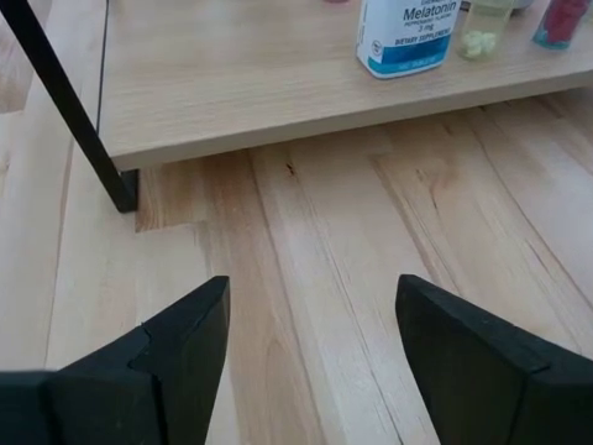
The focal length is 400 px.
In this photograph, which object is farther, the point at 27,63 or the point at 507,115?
the point at 27,63

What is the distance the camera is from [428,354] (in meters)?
0.089

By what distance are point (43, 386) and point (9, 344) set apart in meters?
0.206

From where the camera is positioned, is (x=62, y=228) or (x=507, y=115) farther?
(x=507, y=115)

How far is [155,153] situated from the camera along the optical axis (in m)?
0.219

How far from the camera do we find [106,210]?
249mm

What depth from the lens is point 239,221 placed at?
0.797 feet

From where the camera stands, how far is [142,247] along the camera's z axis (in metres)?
0.232

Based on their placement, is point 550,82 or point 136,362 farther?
point 550,82

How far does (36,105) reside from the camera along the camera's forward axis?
31.4 centimetres

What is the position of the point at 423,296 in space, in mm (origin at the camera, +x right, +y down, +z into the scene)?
(28, 16, 92)

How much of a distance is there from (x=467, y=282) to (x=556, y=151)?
0.427ft

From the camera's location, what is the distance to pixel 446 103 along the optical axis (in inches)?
9.63

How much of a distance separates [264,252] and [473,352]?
0.165 metres

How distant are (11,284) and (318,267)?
170 millimetres

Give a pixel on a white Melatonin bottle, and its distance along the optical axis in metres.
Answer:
(407, 35), 0.223 metres

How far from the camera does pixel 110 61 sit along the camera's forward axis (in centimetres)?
26.9

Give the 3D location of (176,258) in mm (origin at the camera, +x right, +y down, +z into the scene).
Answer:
(-68, 21, 227)
